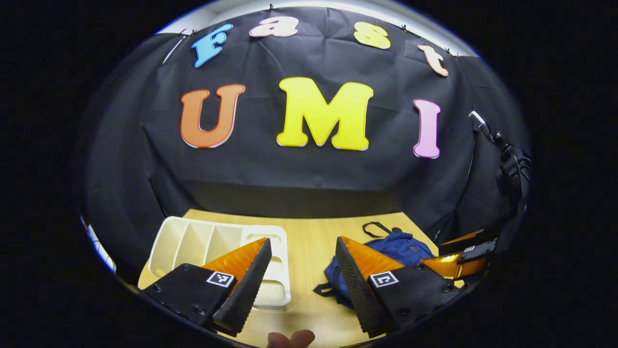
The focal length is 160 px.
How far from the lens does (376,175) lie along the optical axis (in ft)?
1.970

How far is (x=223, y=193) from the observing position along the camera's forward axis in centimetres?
56.5

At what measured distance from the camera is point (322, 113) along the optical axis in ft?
1.579

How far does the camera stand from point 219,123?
0.456m

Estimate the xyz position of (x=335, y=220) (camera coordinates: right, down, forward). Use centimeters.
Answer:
(11.9, 21.8, 64.9)

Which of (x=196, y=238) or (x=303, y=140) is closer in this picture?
(x=196, y=238)

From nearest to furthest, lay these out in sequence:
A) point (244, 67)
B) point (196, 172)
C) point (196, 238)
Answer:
point (196, 238) < point (244, 67) < point (196, 172)

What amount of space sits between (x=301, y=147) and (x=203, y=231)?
43.0cm

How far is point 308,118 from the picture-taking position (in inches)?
19.04

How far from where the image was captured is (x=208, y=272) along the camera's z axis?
2.30 inches

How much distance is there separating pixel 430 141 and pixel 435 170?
0.514 feet

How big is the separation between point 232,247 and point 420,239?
2.385ft

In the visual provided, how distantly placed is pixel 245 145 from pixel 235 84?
0.266 metres

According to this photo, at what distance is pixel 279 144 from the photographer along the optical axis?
20.19 inches

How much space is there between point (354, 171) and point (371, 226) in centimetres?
28.1

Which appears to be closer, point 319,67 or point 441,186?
point 319,67

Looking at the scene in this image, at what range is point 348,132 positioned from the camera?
517 millimetres

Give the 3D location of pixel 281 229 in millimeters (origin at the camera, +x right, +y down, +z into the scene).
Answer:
(-62, 135, 327)

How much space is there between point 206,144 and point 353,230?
69.3 cm

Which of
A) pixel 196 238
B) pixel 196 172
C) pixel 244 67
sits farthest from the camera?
pixel 196 172

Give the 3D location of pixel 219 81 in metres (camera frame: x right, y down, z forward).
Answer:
(-0.334, -0.403, 0.401)

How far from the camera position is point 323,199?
623 mm

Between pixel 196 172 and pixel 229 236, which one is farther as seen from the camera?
pixel 196 172
